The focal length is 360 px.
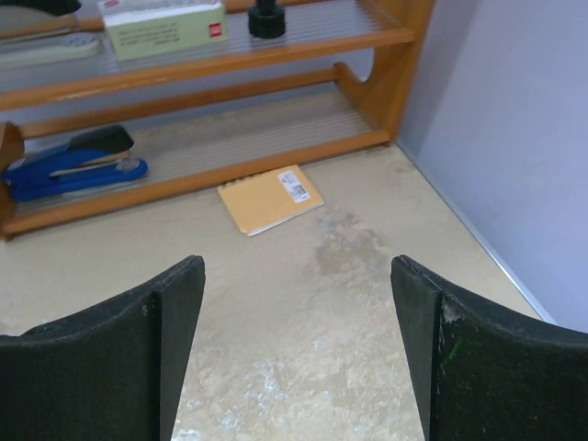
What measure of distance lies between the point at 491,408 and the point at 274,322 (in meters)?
0.284

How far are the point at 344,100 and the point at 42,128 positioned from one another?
0.432 metres

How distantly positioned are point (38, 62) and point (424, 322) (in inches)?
15.97

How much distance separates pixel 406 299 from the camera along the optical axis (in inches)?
5.12

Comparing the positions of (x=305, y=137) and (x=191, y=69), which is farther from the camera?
(x=305, y=137)

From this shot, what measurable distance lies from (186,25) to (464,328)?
14.56 inches

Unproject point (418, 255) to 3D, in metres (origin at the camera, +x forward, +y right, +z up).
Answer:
(0.394, 0.130, -0.033)

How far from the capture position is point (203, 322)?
342 millimetres

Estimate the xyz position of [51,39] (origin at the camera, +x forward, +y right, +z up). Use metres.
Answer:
(0.338, -0.235, 0.177)

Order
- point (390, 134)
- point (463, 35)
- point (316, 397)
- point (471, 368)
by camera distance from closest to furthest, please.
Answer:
1. point (471, 368)
2. point (316, 397)
3. point (463, 35)
4. point (390, 134)

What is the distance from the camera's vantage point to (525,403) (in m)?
0.063

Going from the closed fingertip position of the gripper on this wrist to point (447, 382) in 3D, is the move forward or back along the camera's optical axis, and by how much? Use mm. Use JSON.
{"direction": "back", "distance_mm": 55}

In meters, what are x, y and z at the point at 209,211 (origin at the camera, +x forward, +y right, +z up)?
(0.428, -0.108, 0.016)

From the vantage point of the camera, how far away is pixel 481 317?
0.274 ft

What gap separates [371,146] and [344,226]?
148mm

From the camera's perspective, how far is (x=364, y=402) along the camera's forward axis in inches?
11.87

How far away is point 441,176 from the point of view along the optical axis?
512mm

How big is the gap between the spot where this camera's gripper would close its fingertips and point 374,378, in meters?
0.213

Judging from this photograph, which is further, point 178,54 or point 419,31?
point 419,31

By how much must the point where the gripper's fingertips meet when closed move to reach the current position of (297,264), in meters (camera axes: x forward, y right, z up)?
(0.236, -0.002, -0.026)

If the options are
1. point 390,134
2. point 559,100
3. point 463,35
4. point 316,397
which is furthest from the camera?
point 390,134

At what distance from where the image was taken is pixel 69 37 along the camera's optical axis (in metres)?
0.345

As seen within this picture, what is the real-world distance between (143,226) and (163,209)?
0.031 meters

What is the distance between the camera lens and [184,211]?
1.401 ft

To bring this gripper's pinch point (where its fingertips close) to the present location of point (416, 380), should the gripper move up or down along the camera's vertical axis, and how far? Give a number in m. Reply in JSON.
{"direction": "down", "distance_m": 0.036}

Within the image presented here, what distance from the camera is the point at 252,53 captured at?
35.2 cm

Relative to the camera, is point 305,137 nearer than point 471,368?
No
